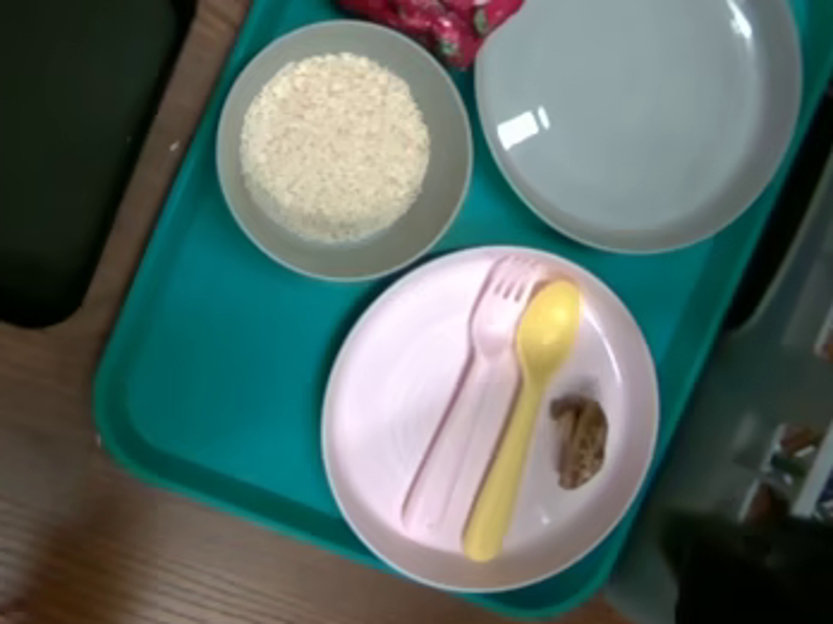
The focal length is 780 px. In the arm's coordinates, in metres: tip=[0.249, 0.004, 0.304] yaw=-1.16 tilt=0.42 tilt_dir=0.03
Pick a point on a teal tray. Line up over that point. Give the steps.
Teal tray: pixel (233, 326)
Spot straight below the gripper: (209, 304)
Offset right in the picture: about 0.012 m
Offset up in the picture: about -0.012 m
Picture right, in the arm's axes = (cos(yaw), sin(yaw)) = (cos(-1.16), sin(-1.16)) = (0.399, -0.917)
Picture up, in the arm's axes = (-sin(yaw), cos(yaw)) = (0.917, 0.399)
Move = offset right * picture right + offset up * picture up = 0.012 * (0.399, -0.917) + (-0.012) * (0.917, 0.399) = (-0.006, -0.016) m
New position = tip + move = (0.249, 0.004) + (-0.006, -0.016) = (0.243, -0.012) m
Length of the move = sqrt((-0.006)^2 + (-0.016)^2) = 0.017 m
Lined up before the move (within 0.02 m)? 0.017 < 0.02, so yes
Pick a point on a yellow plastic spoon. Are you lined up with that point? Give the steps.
Yellow plastic spoon: pixel (554, 314)
Spot straight below the gripper: (209, 304)
Offset right in the picture: about 0.182 m
Offset up in the picture: about -0.004 m
Picture right, in the arm's axes = (cos(yaw), sin(yaw)) = (cos(-1.16), sin(-1.16)) = (0.399, -0.917)
Picture up, in the arm's axes = (-sin(yaw), cos(yaw)) = (0.917, 0.399)
Move = offset right * picture right + offset up * picture up = 0.182 * (0.399, -0.917) + (-0.004) * (0.917, 0.399) = (0.069, -0.168) m
New position = tip + move = (0.249, 0.004) + (0.069, -0.168) = (0.318, -0.164) m
Length of the move = sqrt(0.069^2 + (-0.168)^2) = 0.182 m
Lined up (within 0.02 m)? 0.182 >= 0.02, so no
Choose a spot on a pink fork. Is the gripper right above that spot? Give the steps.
Pink fork: pixel (451, 469)
Spot straight below the gripper: (209, 304)
Offset right in the picture: about 0.131 m
Offset up in the picture: about -0.091 m
Picture right, in the arm's axes = (cos(yaw), sin(yaw)) = (cos(-1.16), sin(-1.16)) = (0.399, -0.917)
Picture up, in the arm's axes = (-sin(yaw), cos(yaw)) = (0.917, 0.399)
Move = offset right * picture right + offset up * picture up = 0.131 * (0.399, -0.917) + (-0.091) * (0.917, 0.399) = (-0.031, -0.156) m
New position = tip + move = (0.249, 0.004) + (-0.031, -0.156) = (0.218, -0.152) m
Length of the move = sqrt((-0.031)^2 + (-0.156)^2) = 0.159 m
Lined up (within 0.02 m)? 0.159 >= 0.02, so no
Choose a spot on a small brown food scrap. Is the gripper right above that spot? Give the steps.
Small brown food scrap: pixel (575, 410)
Spot straight below the gripper: (209, 304)
Offset right in the picture: about 0.199 m
Offset up in the picture: about -0.058 m
Picture right, in the arm's axes = (cos(yaw), sin(yaw)) = (cos(-1.16), sin(-1.16)) = (0.399, -0.917)
Picture up, in the arm's axes = (-sin(yaw), cos(yaw)) = (0.917, 0.399)
Move = offset right * picture right + offset up * picture up = 0.199 * (0.399, -0.917) + (-0.058) * (0.917, 0.399) = (0.026, -0.206) m
New position = tip + move = (0.249, 0.004) + (0.026, -0.206) = (0.275, -0.202) m
Length of the move = sqrt(0.026^2 + (-0.206)^2) = 0.208 m
Lined up (within 0.02 m)? 0.208 >= 0.02, so no
